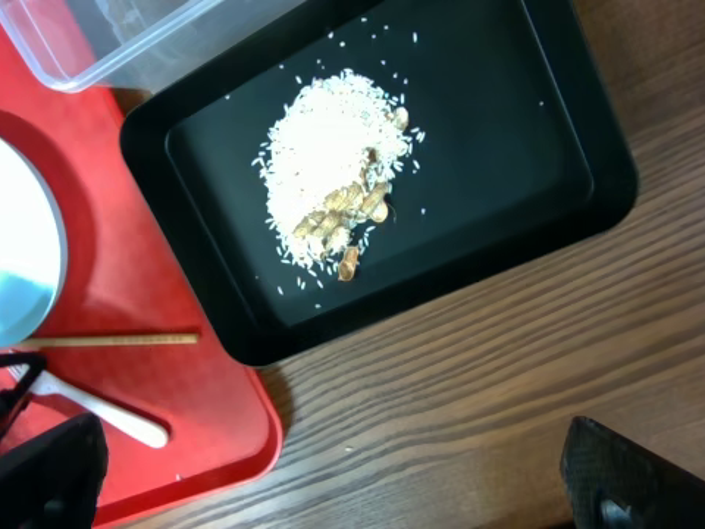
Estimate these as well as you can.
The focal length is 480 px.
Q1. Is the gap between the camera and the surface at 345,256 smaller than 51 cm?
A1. yes

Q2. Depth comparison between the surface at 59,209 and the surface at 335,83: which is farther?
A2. The surface at 59,209 is deeper.

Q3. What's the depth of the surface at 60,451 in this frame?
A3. The surface at 60,451 sits about 7.8 cm away.

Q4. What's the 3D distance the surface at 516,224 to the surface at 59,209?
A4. Around 33.3 cm, point to point.

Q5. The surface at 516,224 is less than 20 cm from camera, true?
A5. no

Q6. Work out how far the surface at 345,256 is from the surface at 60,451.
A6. About 25.5 cm, straight-line.

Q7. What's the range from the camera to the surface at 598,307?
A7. 31.4 cm or so.

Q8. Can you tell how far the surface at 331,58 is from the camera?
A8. It's 30.1 cm away.

